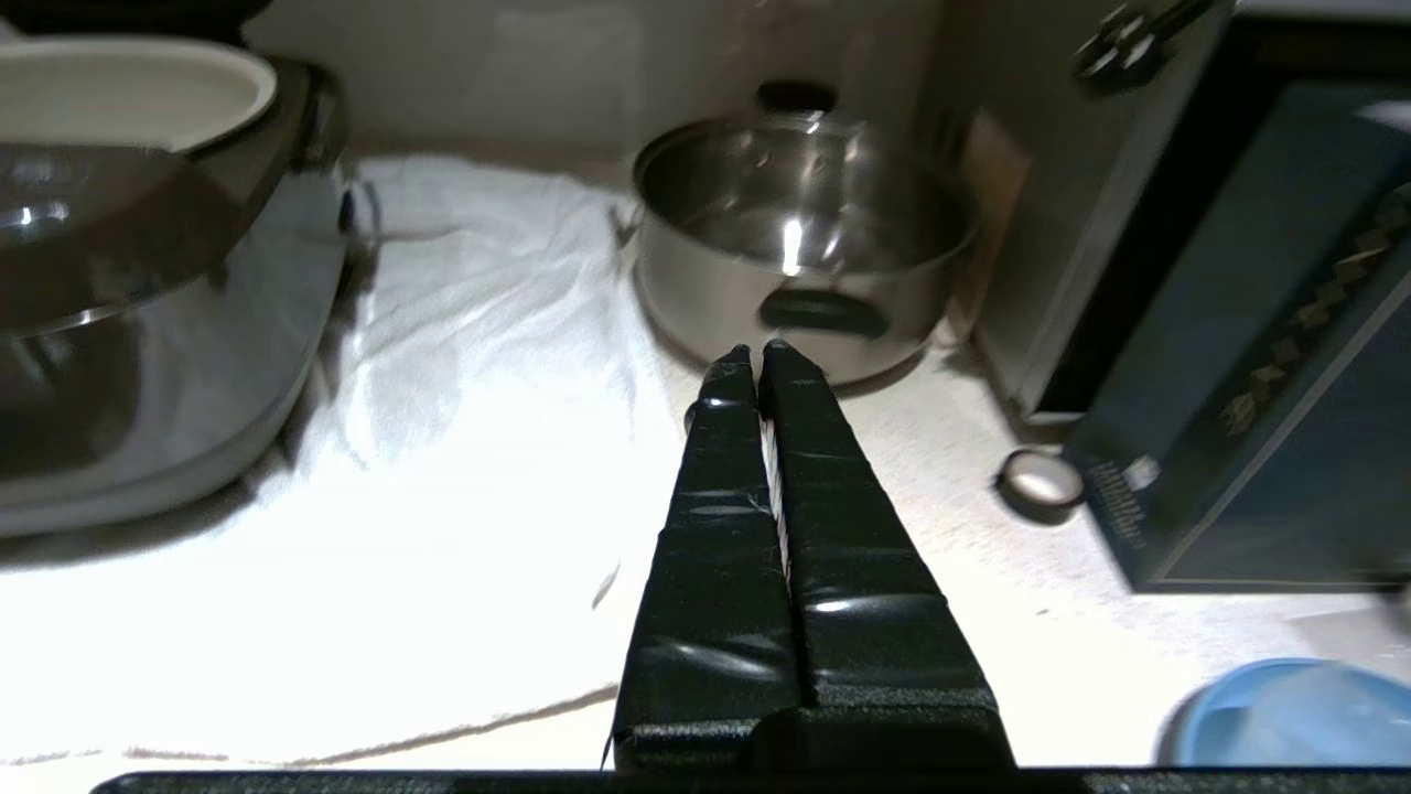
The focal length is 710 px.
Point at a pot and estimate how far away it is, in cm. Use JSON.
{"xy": [806, 233], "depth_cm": 61.7}
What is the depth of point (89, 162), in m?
0.285
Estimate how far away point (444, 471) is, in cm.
43.3
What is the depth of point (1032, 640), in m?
0.396
